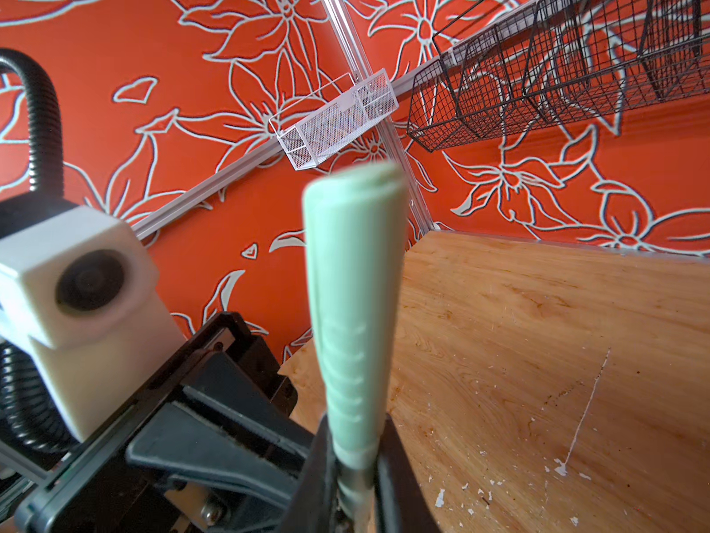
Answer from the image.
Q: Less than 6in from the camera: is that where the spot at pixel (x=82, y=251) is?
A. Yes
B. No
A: A
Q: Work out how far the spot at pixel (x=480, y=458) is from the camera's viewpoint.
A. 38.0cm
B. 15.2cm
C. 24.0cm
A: A
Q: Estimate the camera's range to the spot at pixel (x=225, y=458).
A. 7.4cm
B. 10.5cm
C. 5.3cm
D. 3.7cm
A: B
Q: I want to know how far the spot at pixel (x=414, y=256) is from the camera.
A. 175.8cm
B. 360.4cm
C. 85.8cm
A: C
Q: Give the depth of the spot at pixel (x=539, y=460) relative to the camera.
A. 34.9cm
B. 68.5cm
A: A
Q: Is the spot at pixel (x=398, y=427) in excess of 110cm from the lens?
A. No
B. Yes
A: A
